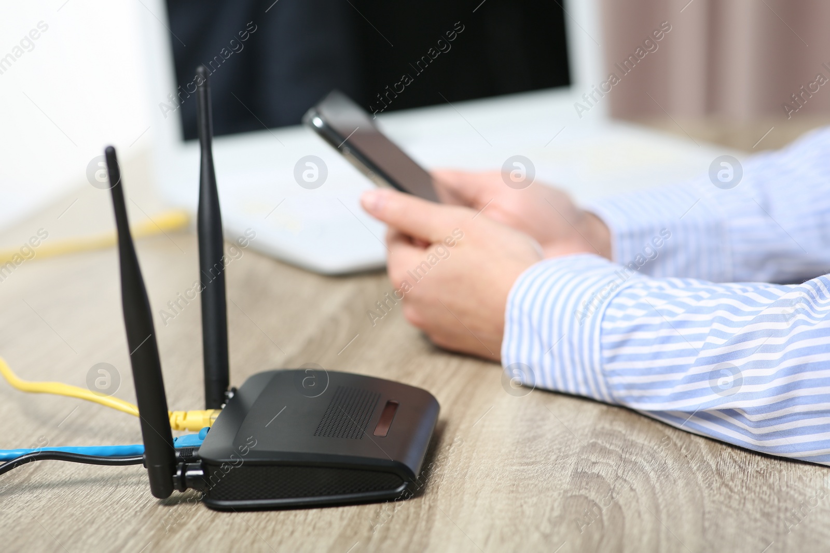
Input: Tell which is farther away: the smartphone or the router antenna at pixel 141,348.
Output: smartphone
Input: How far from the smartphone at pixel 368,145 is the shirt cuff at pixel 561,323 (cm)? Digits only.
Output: 19.6
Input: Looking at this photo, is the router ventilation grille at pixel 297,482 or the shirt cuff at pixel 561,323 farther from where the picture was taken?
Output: shirt cuff
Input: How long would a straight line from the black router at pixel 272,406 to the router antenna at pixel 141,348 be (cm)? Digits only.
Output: 8.9
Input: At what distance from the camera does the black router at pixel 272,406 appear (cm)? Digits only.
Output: 53.8
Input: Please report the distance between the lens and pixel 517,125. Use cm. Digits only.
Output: 105.1
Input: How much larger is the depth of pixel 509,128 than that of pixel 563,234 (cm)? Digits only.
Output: 27.5
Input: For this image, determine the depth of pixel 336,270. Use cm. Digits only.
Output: 82.2
